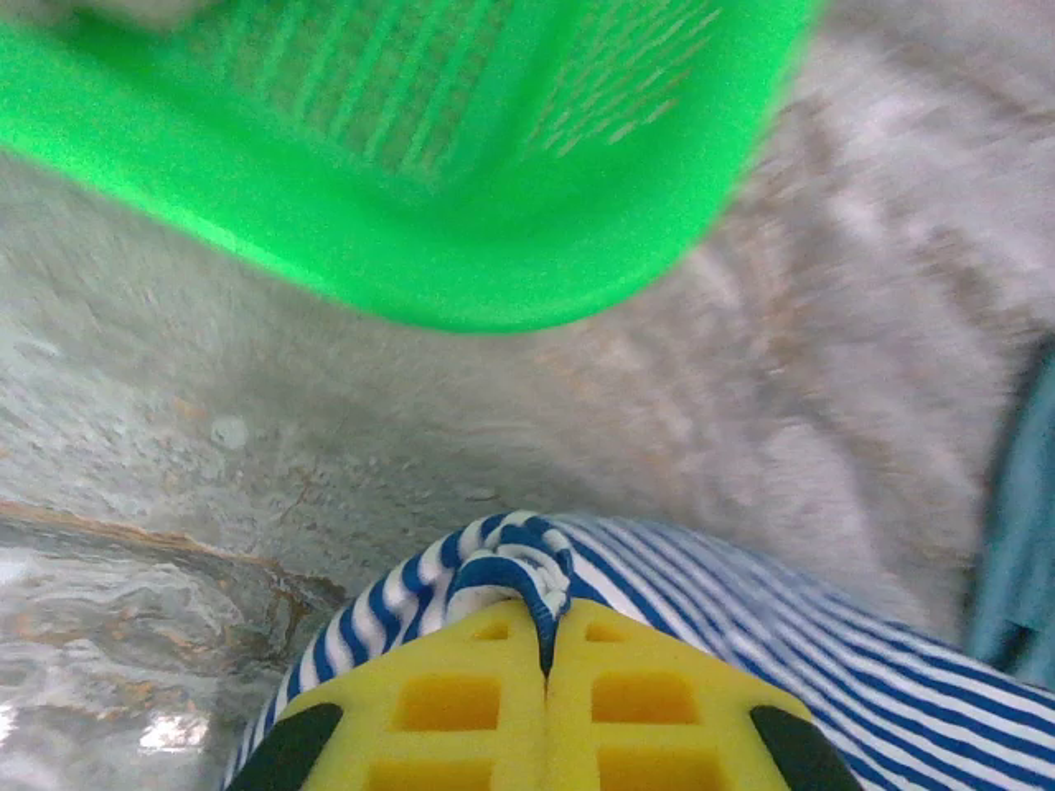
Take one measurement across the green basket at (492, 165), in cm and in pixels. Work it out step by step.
Real size ≈ 12.7 cm
Edges: (50, 165), (744, 165)
Apparent size = 744 - 50 = 694 px
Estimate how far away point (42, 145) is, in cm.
9.6
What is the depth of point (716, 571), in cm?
25.7
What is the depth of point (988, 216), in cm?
30.5
